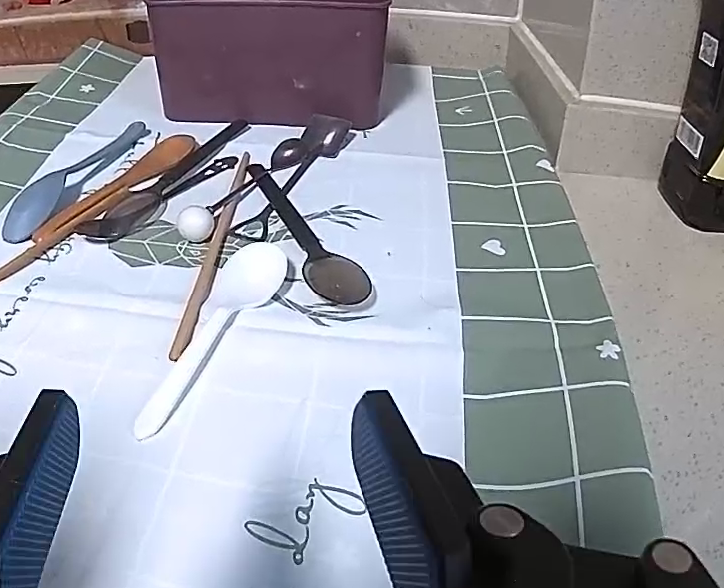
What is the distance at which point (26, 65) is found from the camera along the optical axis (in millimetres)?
580

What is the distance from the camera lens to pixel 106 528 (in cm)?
21.2

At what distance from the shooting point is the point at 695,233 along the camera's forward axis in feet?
1.324

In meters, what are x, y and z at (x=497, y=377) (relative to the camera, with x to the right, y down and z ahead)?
(0.066, 0.040, 0.287)

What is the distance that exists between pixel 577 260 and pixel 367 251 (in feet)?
0.415

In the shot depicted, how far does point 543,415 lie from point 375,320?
0.323ft

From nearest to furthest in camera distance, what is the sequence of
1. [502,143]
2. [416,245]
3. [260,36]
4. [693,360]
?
[693,360]
[416,245]
[260,36]
[502,143]

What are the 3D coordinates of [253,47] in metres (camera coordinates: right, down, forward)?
(-0.076, -0.184, 0.429)

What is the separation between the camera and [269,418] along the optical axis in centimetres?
26.3

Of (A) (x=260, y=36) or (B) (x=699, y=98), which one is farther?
(A) (x=260, y=36)

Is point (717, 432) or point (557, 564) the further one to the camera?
point (717, 432)

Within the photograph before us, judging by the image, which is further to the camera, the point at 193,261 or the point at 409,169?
the point at 409,169

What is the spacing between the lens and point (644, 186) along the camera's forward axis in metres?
0.447

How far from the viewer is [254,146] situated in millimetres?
445

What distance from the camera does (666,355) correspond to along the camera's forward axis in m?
0.310

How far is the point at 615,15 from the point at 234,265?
32.2 centimetres

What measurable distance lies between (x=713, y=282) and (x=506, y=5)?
356 millimetres

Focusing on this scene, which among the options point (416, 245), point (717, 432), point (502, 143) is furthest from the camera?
point (502, 143)

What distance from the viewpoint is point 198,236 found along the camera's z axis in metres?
0.349

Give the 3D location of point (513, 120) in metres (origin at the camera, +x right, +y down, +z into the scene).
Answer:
(0.130, -0.138, 0.484)

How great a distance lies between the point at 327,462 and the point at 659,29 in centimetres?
38.1

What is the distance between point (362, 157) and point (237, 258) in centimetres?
15.5

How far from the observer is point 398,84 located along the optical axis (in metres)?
0.555
